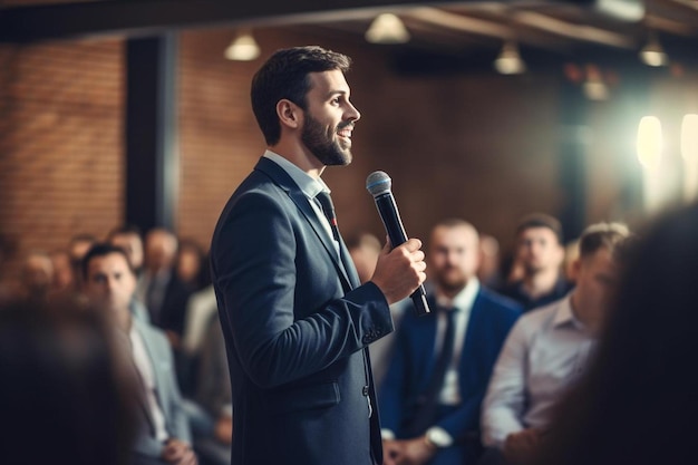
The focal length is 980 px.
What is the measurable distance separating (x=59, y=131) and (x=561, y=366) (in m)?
6.52

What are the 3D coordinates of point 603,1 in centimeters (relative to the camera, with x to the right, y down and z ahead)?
(115, -104, 443)

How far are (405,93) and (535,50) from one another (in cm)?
225

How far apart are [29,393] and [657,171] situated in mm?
13006

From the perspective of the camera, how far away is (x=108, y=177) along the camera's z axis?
9180 mm

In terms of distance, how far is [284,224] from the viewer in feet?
5.76

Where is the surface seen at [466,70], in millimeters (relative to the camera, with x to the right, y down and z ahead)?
(1505, -2069, 12602)

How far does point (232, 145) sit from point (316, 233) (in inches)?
360

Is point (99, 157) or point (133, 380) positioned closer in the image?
point (133, 380)

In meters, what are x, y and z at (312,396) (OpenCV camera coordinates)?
(-0.06, 0.29, 1.77)

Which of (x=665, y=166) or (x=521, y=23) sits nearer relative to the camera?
(x=521, y=23)

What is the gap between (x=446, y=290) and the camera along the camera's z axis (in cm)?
405

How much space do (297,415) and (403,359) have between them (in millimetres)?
2021

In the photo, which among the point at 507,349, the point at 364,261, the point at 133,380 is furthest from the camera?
the point at 364,261

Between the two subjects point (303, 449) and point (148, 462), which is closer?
point (303, 449)

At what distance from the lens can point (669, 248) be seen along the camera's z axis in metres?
0.84

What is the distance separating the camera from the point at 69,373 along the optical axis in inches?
31.4

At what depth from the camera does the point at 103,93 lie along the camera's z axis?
9273 mm

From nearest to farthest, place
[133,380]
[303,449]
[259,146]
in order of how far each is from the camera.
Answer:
[133,380]
[303,449]
[259,146]

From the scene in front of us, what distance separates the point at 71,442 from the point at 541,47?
11525 millimetres

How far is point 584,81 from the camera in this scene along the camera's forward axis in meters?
12.3

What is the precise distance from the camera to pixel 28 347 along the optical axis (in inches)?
31.5

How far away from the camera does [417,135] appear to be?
13.7 metres
